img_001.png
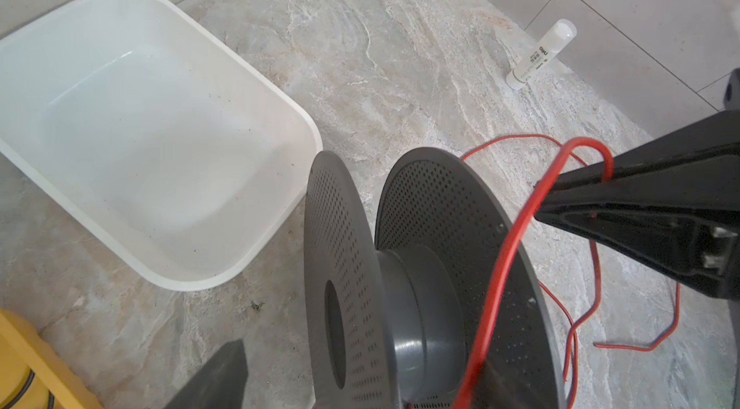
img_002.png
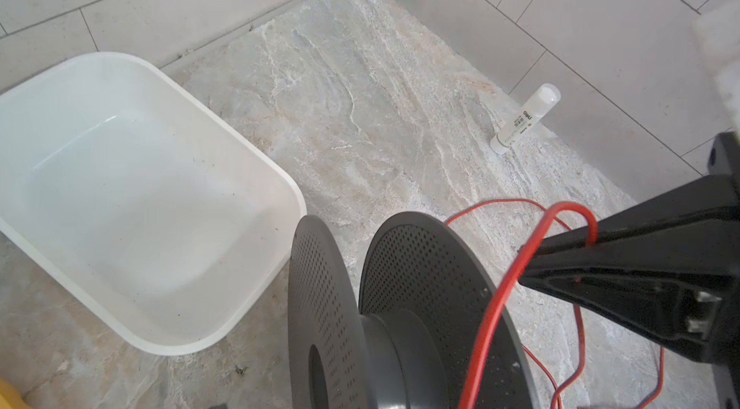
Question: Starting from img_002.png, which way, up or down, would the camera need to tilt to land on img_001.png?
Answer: down

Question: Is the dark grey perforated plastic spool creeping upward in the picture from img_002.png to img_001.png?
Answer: yes

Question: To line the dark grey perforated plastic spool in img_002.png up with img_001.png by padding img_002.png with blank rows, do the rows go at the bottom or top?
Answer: bottom

